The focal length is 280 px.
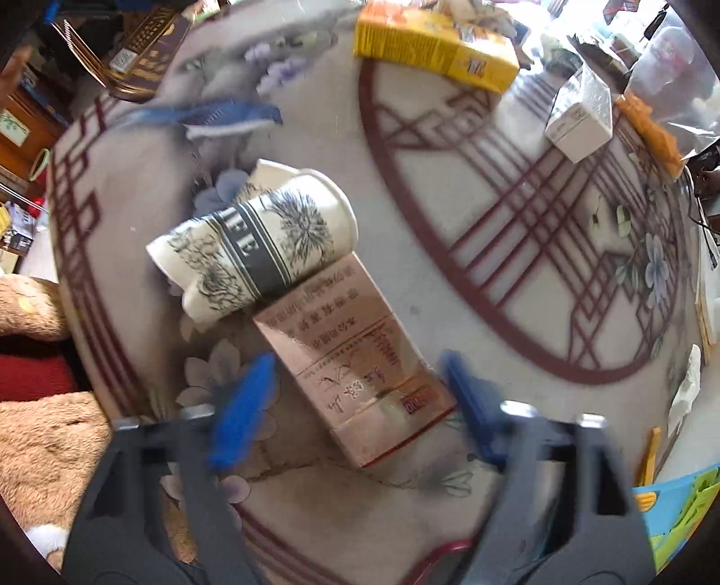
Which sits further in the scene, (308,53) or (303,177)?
(308,53)

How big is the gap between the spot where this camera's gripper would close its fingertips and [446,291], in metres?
0.06

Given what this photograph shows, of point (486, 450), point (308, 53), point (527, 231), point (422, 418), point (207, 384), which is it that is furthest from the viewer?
point (308, 53)

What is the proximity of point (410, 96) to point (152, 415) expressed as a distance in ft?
0.93

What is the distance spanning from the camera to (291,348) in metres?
0.11

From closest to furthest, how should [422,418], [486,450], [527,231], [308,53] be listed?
[486,450], [422,418], [527,231], [308,53]

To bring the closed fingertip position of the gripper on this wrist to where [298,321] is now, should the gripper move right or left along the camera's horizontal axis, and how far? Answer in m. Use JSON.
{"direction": "left", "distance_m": 0.026}

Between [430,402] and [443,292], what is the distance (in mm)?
61

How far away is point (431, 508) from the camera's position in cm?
12.4

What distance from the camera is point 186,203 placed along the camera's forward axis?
0.15 m

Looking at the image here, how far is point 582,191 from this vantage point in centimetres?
16.3

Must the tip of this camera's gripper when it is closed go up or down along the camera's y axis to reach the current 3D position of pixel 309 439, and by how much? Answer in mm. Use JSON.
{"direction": "down", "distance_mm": 48}

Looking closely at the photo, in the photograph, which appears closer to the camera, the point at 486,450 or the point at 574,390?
the point at 486,450

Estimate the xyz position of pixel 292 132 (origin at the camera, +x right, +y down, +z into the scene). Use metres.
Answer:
(-0.043, -0.098, 0.158)

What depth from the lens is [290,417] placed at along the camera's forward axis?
132 millimetres

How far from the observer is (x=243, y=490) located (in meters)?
0.12

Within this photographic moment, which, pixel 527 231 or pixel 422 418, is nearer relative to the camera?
pixel 422 418

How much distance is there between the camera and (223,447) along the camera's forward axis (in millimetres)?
61

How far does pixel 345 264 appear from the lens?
0.381 ft

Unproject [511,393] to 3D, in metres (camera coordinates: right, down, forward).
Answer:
(0.091, 0.066, 0.137)

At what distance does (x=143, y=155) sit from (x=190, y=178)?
69 mm

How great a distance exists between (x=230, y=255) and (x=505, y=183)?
168mm

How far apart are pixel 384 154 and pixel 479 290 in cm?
9.9

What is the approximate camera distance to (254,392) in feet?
0.27

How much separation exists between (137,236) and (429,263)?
0.19 m

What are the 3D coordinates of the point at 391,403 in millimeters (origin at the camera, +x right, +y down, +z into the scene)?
(14, 51, 108)

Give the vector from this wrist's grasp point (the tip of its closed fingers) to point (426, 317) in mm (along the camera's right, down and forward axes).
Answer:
(35, -18, 13)
